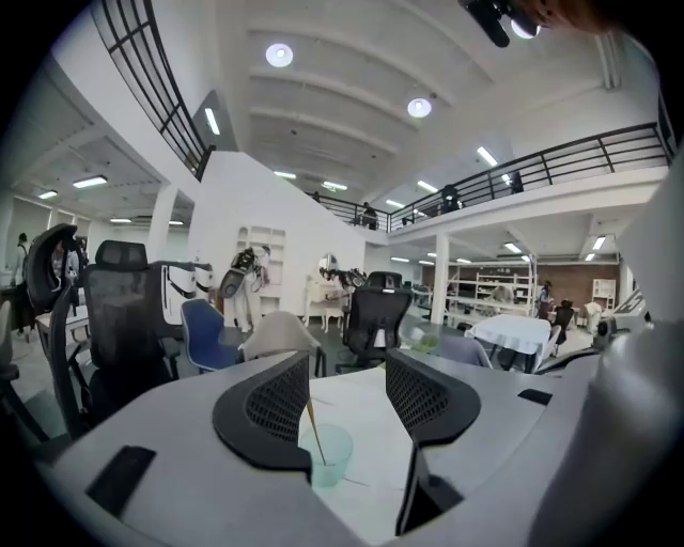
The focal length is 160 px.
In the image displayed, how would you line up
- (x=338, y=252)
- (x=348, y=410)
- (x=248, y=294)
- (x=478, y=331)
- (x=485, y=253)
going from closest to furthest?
(x=348, y=410) < (x=478, y=331) < (x=248, y=294) < (x=338, y=252) < (x=485, y=253)

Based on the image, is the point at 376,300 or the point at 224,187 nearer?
the point at 376,300

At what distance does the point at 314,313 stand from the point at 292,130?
224.05 inches

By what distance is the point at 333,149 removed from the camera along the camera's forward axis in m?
5.111

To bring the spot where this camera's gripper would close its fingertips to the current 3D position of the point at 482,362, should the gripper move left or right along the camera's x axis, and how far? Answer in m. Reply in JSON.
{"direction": "right", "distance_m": 0.650}

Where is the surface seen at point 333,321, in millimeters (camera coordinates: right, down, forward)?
(-237, 1034, 3406)

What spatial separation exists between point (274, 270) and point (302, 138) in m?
4.944

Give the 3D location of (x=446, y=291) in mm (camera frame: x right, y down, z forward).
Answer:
(2526, 446, 3647)

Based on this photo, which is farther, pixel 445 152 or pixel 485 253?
pixel 485 253

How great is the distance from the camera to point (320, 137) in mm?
4543

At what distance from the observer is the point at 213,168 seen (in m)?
2.456

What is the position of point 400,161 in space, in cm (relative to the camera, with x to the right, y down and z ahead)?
(208.6, -422.2, 523.1)

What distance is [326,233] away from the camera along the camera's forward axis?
3472mm

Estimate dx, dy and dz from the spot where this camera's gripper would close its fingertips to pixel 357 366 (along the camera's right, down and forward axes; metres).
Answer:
(0.122, 0.922, 1.430)

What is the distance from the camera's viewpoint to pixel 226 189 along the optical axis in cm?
256.7

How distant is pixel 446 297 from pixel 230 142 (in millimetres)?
7479

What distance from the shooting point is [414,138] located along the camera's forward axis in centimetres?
442.9

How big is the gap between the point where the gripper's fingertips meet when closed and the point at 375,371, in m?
0.531

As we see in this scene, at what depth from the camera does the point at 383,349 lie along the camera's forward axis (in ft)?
4.371

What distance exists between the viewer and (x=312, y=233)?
3.316m

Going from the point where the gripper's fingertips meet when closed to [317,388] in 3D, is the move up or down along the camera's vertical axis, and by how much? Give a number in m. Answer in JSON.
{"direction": "down", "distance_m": 0.289}

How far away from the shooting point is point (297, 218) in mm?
3175

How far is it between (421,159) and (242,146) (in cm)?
589.9

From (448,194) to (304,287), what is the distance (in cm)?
440.9

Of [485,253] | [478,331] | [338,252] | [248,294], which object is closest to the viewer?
[478,331]

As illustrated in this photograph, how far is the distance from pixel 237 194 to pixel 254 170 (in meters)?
0.674
